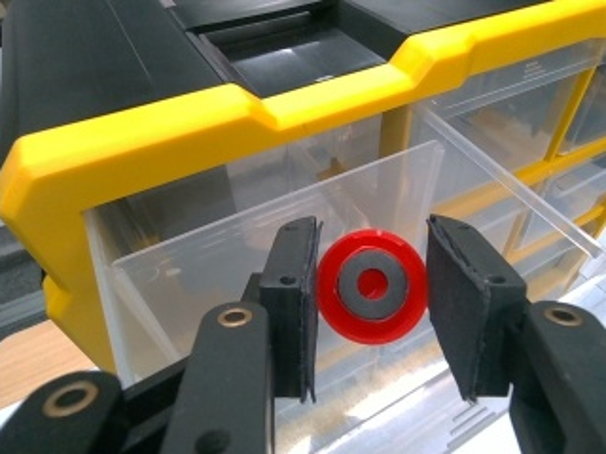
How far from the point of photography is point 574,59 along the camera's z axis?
0.592 ft

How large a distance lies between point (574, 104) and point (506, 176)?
0.141 metres

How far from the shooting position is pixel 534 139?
22.8cm

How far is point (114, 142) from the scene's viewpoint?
0.365 feet

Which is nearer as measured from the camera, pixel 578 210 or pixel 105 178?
pixel 105 178

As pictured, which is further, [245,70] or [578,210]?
[578,210]

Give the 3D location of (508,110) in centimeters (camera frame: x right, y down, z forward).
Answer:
(10.4, -5.9, 20.1)

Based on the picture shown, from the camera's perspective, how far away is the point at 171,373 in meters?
0.069

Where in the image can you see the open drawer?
(262, 250)

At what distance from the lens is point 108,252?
0.389 ft

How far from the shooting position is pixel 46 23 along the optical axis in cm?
17.6

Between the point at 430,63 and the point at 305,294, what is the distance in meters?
0.106

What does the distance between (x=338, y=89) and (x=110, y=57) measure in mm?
80

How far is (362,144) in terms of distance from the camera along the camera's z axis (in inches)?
6.92

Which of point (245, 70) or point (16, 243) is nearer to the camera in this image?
point (245, 70)

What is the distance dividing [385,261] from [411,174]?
2.58 inches

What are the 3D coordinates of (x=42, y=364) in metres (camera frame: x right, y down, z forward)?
(-0.263, 0.140, 0.433)

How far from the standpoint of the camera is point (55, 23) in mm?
175
